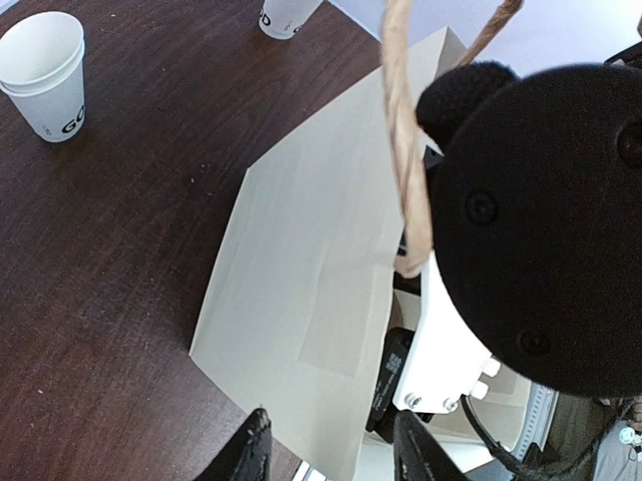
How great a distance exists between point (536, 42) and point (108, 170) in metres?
0.708

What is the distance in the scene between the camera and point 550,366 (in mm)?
52

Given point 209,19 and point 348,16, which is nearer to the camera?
point 209,19

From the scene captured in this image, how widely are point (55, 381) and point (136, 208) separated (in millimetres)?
200

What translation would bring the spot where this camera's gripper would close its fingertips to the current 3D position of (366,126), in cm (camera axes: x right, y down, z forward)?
(1.7, -11.6, 7.0)

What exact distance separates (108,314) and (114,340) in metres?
0.026

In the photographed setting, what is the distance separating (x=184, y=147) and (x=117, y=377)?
259 millimetres

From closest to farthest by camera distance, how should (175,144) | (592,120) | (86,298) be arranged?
(592,120)
(86,298)
(175,144)

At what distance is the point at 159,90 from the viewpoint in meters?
0.346

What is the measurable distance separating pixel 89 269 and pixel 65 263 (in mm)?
28

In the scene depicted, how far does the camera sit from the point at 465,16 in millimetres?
486

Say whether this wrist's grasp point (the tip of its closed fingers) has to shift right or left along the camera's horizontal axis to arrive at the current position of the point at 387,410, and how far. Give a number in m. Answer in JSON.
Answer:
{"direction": "right", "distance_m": 0.024}

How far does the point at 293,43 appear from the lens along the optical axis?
1.501ft

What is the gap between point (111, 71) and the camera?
12.56 inches

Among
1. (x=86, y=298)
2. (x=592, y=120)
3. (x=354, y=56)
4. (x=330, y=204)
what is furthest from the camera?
(x=354, y=56)

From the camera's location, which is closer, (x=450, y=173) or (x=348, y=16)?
(x=450, y=173)

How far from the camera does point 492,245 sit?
54 mm

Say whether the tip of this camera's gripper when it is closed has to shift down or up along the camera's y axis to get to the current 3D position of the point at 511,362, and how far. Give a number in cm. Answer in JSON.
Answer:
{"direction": "up", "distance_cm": 3.0}

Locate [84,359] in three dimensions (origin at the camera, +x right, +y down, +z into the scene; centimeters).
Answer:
(-24.1, 10.7, 26.0)

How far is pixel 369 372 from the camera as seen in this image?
0.336ft

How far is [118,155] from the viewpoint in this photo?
12.32 inches

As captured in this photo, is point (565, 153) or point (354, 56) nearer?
point (565, 153)

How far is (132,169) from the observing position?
318 millimetres

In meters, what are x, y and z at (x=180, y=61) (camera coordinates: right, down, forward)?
(-0.196, -0.247, 0.365)

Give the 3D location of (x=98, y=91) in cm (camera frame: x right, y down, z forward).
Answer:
(-27.7, -19.0, 30.8)

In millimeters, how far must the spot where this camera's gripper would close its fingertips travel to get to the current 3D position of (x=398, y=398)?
46

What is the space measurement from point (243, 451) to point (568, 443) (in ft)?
3.303
